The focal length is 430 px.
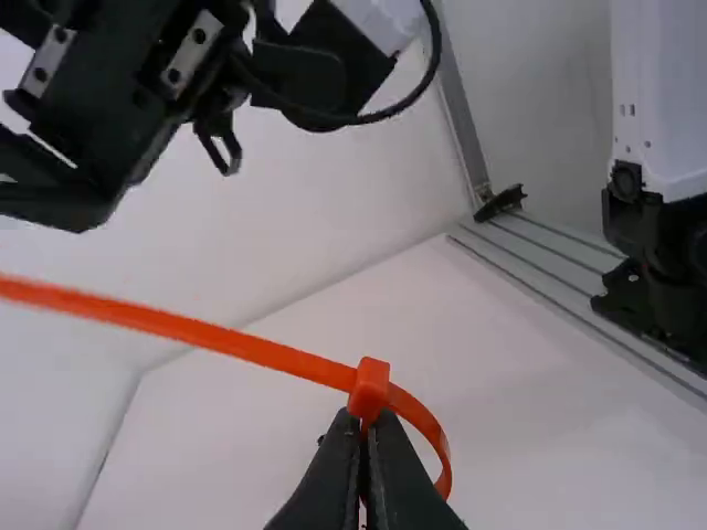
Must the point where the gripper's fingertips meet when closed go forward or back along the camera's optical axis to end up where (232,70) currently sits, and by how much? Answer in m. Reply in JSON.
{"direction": "forward", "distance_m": 0.126}

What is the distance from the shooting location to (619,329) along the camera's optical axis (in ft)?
1.483

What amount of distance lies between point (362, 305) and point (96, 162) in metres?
0.604

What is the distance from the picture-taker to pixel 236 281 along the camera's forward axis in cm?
85.6

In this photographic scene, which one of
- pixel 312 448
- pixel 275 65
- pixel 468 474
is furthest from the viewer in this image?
pixel 312 448

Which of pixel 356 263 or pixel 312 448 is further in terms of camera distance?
pixel 356 263

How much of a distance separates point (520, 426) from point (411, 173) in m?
0.560

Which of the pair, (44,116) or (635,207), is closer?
(44,116)

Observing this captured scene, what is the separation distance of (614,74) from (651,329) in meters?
0.238

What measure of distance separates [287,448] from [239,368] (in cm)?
25.5

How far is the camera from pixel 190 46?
0.584ft

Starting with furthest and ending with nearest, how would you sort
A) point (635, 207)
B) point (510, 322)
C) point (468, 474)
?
point (510, 322), point (468, 474), point (635, 207)

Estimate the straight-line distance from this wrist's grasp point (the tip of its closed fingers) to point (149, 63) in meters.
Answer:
0.172

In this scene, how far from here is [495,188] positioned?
865 mm

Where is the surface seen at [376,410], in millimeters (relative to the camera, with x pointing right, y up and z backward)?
(3, -27, -83)

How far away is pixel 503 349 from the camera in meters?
0.528

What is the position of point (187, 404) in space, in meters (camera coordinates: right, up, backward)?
(-0.286, -0.220, -0.697)

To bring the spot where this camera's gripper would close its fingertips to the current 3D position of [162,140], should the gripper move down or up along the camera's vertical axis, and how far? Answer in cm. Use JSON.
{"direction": "up", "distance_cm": 9.2}

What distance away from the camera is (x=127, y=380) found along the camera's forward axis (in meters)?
0.822

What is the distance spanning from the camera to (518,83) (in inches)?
31.63

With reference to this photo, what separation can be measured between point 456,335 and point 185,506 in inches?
15.54

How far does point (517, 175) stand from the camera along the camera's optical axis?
34.09 inches

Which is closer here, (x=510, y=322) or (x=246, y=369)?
(x=510, y=322)

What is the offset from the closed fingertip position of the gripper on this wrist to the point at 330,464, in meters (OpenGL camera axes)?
(-0.005, 0.004, 0.028)

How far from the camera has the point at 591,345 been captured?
0.478 m

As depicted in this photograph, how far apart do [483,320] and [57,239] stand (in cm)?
73.0

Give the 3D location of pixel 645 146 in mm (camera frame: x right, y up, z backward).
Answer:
(203, 88, -307)
